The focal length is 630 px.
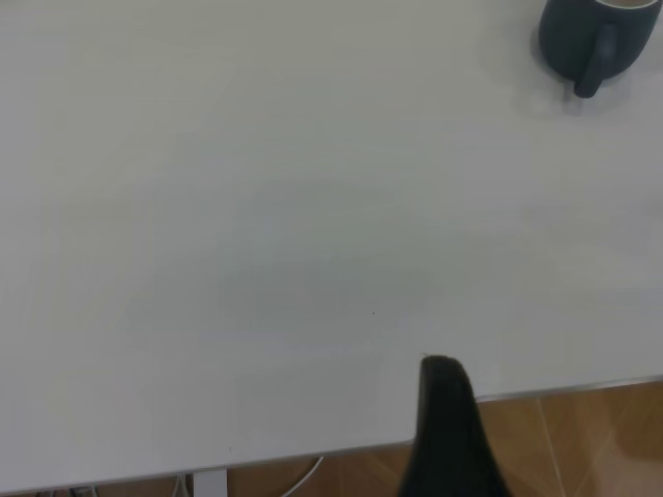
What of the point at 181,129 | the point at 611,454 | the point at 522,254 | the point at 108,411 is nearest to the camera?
the point at 108,411

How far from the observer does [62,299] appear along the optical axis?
1.558 feet

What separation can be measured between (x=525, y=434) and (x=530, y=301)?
0.861 meters

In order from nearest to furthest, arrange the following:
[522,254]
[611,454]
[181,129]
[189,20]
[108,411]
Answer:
[108,411] → [522,254] → [181,129] → [189,20] → [611,454]

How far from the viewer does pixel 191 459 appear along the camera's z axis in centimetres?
42.9

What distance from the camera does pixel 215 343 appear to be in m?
0.461

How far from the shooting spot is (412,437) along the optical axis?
96 millimetres

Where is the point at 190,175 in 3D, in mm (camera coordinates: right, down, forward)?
(-121, -66, 517)

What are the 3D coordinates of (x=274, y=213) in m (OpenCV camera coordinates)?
(-0.051, -0.034, 0.502)

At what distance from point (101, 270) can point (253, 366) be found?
0.140 meters

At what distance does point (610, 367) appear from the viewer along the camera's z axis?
1.477ft

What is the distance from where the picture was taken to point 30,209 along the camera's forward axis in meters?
0.505

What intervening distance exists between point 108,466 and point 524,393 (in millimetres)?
287

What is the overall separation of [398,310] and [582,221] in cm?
16.3

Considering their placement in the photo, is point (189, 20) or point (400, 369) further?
point (189, 20)

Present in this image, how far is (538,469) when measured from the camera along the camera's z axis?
3.989ft

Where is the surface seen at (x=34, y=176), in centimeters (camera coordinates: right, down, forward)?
(-24.5, -6.4, 51.8)

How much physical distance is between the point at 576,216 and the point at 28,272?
422 millimetres

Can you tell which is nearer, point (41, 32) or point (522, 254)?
point (522, 254)

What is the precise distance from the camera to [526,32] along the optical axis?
1.887ft

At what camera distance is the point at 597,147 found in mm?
525

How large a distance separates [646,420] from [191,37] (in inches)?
44.68

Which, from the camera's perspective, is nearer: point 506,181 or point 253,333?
point 253,333
